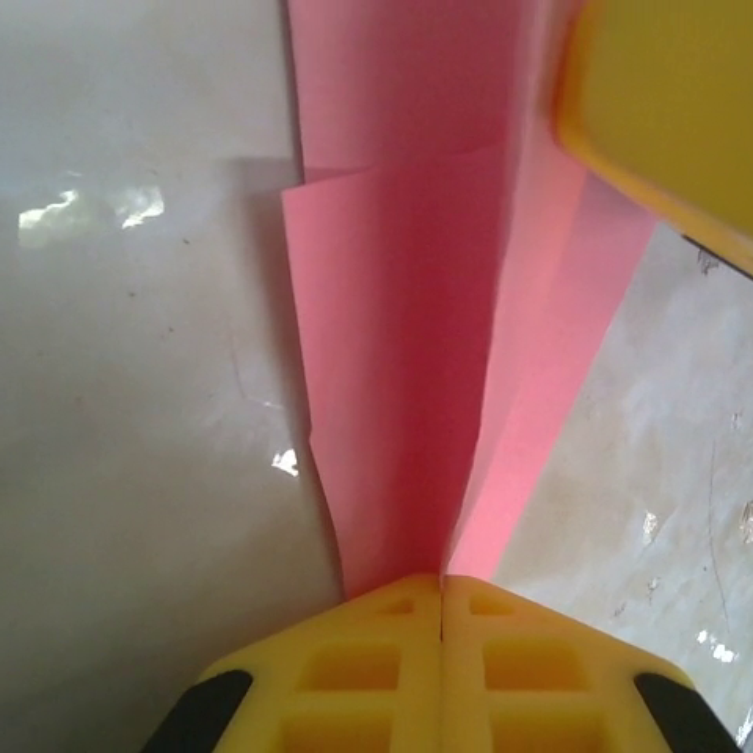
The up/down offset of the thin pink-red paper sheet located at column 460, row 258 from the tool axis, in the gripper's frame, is 5 cm up.
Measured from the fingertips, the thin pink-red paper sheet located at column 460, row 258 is 5 cm away.
